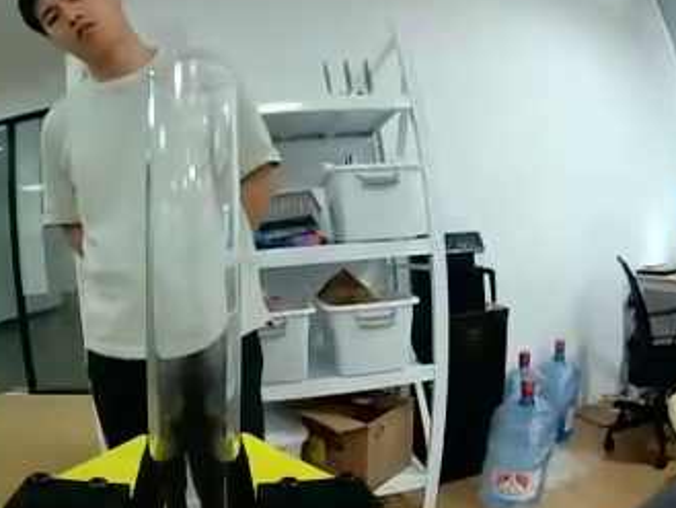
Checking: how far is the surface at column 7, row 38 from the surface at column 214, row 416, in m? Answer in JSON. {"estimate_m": 3.527}
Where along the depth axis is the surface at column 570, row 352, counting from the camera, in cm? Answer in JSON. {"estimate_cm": 208.4}
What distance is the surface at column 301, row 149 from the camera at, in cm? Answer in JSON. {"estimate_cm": 180.0}
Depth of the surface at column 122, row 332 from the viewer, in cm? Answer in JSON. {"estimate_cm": 71.7}
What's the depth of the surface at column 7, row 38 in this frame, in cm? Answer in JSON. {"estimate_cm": 220.8}
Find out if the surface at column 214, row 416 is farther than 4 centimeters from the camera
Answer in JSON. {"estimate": true}
